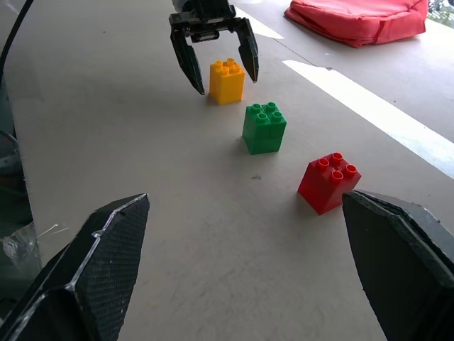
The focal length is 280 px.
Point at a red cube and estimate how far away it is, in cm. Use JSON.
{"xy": [330, 177], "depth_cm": 21.0}
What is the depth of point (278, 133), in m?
0.260
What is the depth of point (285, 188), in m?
0.248
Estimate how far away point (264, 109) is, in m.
0.264
